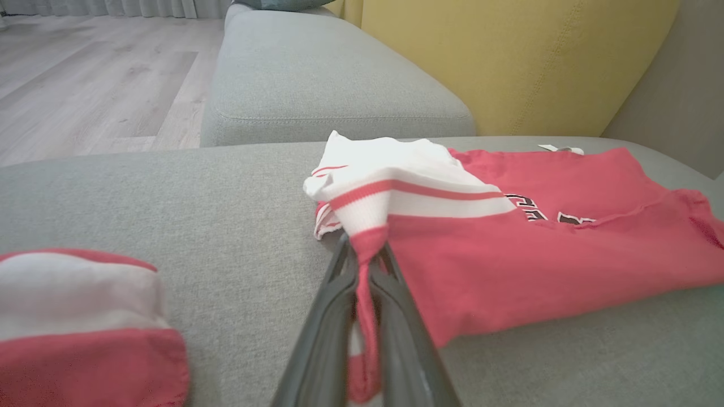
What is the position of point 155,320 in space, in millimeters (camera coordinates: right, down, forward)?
(-87, 44, 114)

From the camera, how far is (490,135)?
25.02 inches

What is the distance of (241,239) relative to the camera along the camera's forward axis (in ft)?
0.657

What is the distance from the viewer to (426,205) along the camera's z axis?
0.120 metres

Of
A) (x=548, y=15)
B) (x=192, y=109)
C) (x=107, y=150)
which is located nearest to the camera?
(x=548, y=15)

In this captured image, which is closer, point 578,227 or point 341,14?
point 578,227

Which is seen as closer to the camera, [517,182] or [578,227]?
[578,227]

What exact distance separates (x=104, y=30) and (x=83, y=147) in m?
1.997

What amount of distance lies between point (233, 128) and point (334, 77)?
0.763 feet

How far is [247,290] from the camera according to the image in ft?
0.561

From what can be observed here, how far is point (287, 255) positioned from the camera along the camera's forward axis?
7.63 inches

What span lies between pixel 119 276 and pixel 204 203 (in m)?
0.133

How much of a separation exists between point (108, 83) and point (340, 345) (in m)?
1.851

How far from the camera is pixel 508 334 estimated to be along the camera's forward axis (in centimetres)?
16.9

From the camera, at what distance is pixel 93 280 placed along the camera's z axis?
9.5 centimetres

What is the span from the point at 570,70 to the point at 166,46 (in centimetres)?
237.3

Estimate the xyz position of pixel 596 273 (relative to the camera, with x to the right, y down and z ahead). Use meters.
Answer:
(0.128, 0.032, 0.147)

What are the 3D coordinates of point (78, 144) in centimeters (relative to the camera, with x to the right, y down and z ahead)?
(-96.3, -24.4, 89.5)

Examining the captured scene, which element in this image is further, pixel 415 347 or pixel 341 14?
pixel 341 14

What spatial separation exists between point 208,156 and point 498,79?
0.590 meters

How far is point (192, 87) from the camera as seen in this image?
134.7cm

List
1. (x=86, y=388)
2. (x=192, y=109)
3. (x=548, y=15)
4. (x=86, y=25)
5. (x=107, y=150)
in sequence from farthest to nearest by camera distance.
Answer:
(x=86, y=25) > (x=192, y=109) > (x=107, y=150) > (x=548, y=15) > (x=86, y=388)

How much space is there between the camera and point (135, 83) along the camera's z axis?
1.311 m
